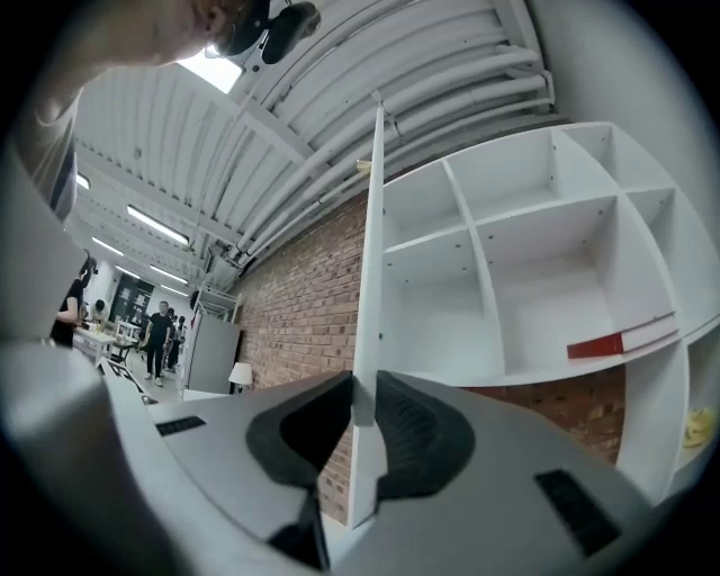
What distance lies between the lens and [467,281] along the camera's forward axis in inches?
20.08

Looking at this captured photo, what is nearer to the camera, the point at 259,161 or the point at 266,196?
the point at 259,161

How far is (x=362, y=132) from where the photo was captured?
1.068 meters

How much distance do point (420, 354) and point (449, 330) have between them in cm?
12.5

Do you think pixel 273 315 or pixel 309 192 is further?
pixel 273 315

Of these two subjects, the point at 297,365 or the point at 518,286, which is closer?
the point at 518,286

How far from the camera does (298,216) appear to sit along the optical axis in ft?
4.887

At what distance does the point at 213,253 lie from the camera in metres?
2.365

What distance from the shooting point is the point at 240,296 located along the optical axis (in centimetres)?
232.8

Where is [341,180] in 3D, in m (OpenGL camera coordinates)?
(-0.166, 0.880, -1.241)

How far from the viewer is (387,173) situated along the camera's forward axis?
115.4 centimetres

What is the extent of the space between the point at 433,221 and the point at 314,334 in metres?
0.893

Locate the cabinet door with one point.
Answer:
[370,224]

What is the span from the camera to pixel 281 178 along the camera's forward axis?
149.4cm

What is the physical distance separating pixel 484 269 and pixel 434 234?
15.0cm

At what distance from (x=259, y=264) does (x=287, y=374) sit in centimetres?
192.5

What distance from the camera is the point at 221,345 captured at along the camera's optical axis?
1579mm

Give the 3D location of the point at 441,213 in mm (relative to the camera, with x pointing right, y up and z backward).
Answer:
(336, 320, -646)
